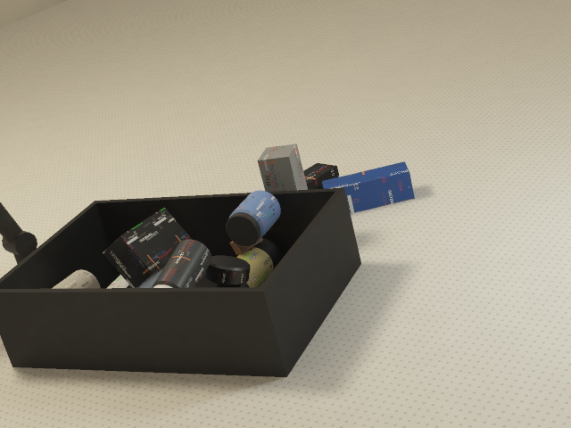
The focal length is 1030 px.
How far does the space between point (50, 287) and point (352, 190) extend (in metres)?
0.690

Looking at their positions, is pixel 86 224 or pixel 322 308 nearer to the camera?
pixel 322 308

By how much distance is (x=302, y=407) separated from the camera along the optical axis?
166.8cm

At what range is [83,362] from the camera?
193.9cm

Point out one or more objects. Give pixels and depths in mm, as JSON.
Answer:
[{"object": "box", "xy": [145, 247], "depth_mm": 1945}, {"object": "can", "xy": [227, 270], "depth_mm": 1910}]

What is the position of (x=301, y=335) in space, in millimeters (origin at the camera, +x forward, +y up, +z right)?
(1816, -215, 28)

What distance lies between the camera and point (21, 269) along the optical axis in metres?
2.038

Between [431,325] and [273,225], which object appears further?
[273,225]

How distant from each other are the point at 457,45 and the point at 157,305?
1.874m

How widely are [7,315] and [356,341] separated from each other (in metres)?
0.671

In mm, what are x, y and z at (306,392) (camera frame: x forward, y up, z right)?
(1703, -296, 35)

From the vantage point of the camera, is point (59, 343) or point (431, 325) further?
point (59, 343)

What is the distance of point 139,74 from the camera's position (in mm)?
3981

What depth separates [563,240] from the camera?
1.977 m

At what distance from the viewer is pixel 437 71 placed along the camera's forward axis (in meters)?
3.135

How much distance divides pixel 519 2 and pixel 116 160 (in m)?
1.573

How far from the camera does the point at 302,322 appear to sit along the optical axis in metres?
1.825

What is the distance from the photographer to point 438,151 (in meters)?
2.544
